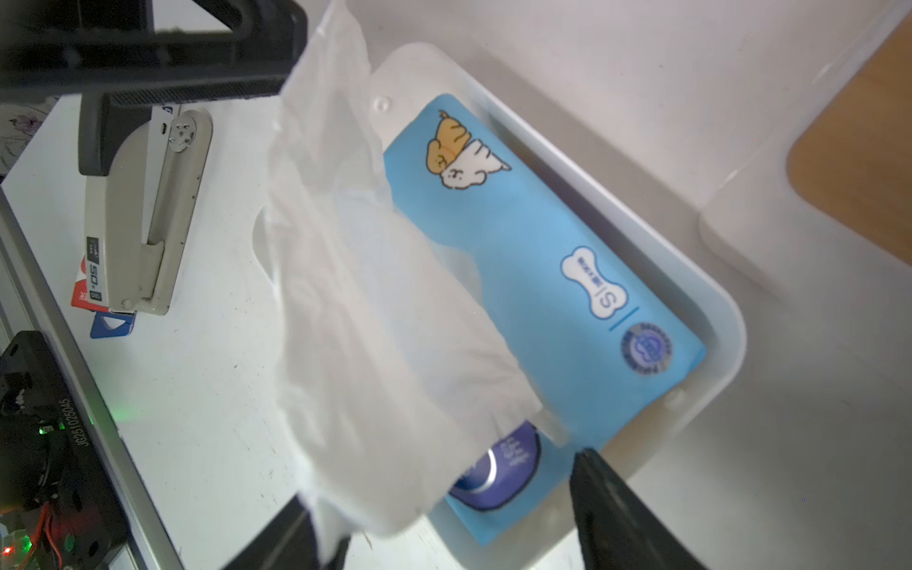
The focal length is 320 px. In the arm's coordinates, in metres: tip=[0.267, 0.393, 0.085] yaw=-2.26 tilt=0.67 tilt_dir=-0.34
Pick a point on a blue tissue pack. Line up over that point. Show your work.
Blue tissue pack: at (603, 347)
Going straight down, the gripper lands at: (459, 465)
Error right in the picture ≈ 0.043 m
Error up in the picture ≈ 0.033 m
Picture right, in the arm's axes = (cos(yaw), sin(yaw)) = (cos(-2.26), sin(-2.26)) = (-0.636, -0.772)
Picture up, in the arm's axes = (-sin(yaw), cos(yaw)) = (0.772, -0.636)
Move = error right × picture right + error up × picture up = 0.043 × (-0.636, -0.772) + 0.033 × (0.772, -0.636) = (-0.002, -0.054) m
New position = tip + move = (0.267, 0.393) + (-0.002, -0.054) = (0.265, 0.339) m
Distance to move = √((-0.002)² + (-0.054)²) = 0.054 m
Lined up to begin with (within 0.02 m)? 0.054 ≥ 0.02, so no
